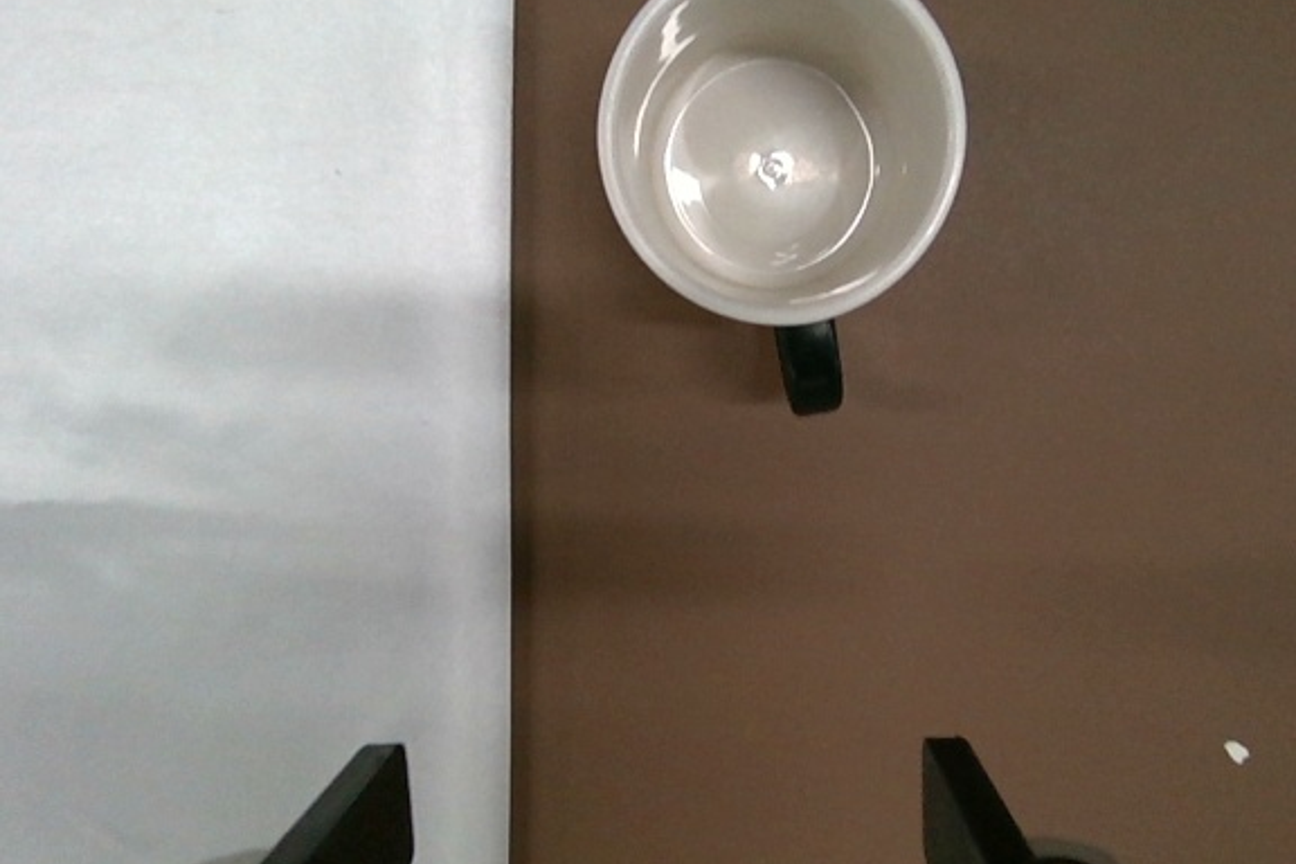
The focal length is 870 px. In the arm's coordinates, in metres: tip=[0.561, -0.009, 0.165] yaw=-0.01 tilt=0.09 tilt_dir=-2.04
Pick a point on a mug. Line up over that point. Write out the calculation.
Mug: pixel (781, 133)
Going straight down, the gripper lands at: (709, 507)
Error right in the picture ~ 0.027 m
Error up in the picture ~ 0.134 m
Picture right, in the arm's axes = (cos(yaw), sin(yaw)) = (cos(-0.01), sin(-0.01)) = (1.000, -0.010)
Picture up, in the arm's axes = (-sin(yaw), cos(yaw)) = (0.010, 1.000)
Move = error right * picture right + error up * picture up = 0.027 * (1.000, -0.010) + 0.134 * (0.010, 1.000) = (0.028, 0.134) m
New position = tip + move = (0.561, -0.009) + (0.028, 0.134) = (0.589, 0.125) m
Distance to move = sqrt(0.028**2 + 0.134**2) = 0.137 m
Lined up before moving (within 0.02 m)? 0.137 >= 0.02, so no
